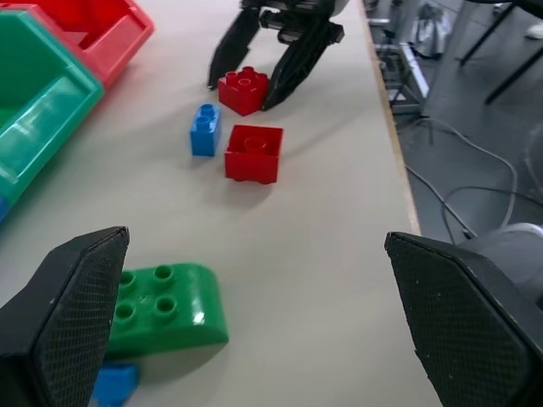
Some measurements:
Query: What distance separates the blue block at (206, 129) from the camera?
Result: 9.6 in.
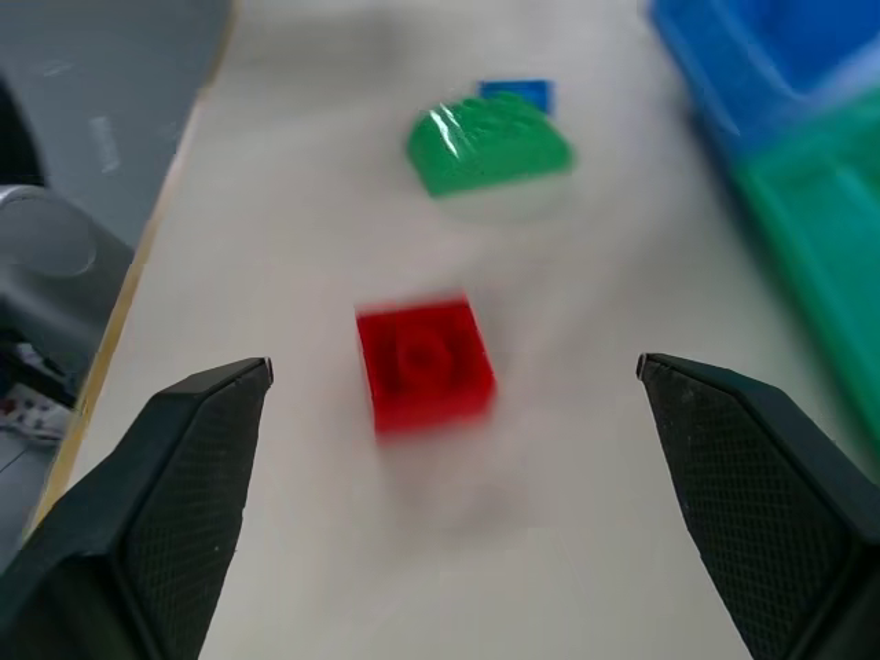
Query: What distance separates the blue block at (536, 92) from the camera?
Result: 9.3 in.
